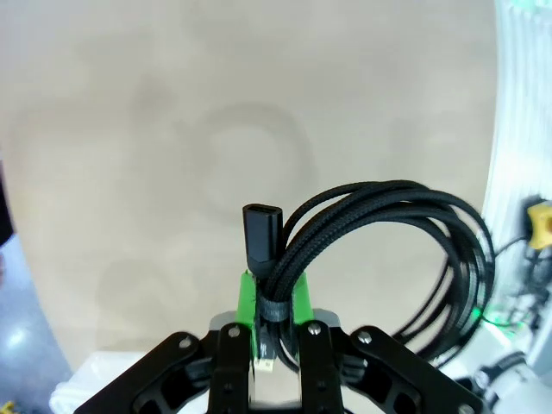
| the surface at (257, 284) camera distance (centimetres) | 13.6 |
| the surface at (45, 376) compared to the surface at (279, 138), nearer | surface at (279, 138) |
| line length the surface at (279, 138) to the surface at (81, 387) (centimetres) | 36.8 |
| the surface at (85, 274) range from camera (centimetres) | 33.9 |
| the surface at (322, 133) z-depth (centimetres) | 28.7 |
